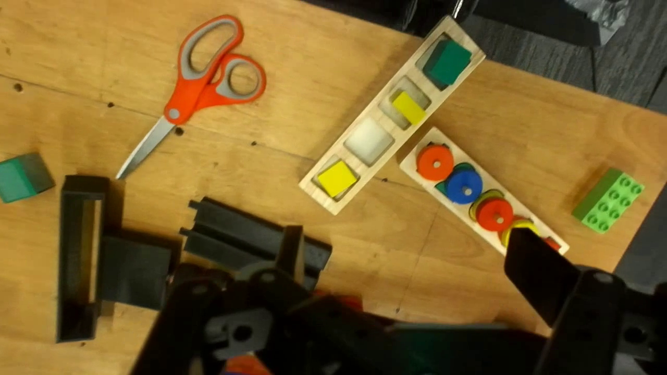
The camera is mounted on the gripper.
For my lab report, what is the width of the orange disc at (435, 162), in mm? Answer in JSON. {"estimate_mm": 38}
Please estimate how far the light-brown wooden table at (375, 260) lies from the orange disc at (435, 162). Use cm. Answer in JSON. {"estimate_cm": 13.7}
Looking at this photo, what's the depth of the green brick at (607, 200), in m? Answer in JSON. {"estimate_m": 0.396}
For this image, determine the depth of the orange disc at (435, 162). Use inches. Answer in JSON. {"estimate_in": 15.0}
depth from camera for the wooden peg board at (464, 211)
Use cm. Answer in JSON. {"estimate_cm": 41.1}
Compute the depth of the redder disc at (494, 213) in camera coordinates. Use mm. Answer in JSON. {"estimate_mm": 396}
